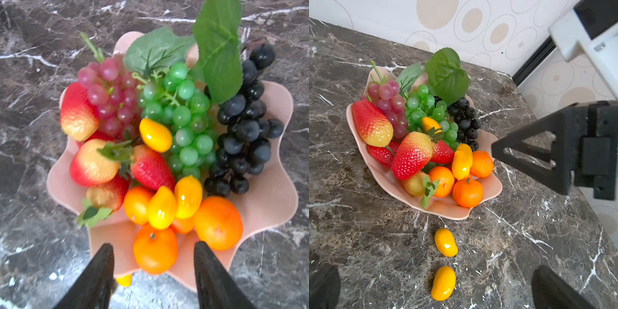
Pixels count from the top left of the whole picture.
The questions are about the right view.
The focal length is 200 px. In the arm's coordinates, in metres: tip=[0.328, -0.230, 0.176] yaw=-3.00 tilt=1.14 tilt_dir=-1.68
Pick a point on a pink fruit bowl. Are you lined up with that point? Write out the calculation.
Pink fruit bowl: at (442, 209)
Where the gripper would land if it went straight down: (361, 299)
Offset right in the picture: about 0.073 m
Offset up in the picture: about 0.090 m
Picture right, in the arm's axes = (cos(yaw), sin(yaw)) = (cos(-3.00), sin(-3.00)) = (-0.990, -0.141)
Picture up, in the arm's axes = (-sin(yaw), cos(yaw)) = (0.141, -0.990)
Move = offset right * picture right + offset up * picture up = 0.073 * (-0.990, -0.141) + 0.090 * (0.141, -0.990) = (-0.060, -0.099) m
Goal = tip + move = (0.328, -0.230) + (-0.060, -0.099) = (0.268, -0.329) m
Distance to move = sqrt((-0.060)^2 + (-0.099)^2) = 0.116 m
Lined up (within 0.02 m)? 0.116 >= 0.02, so no
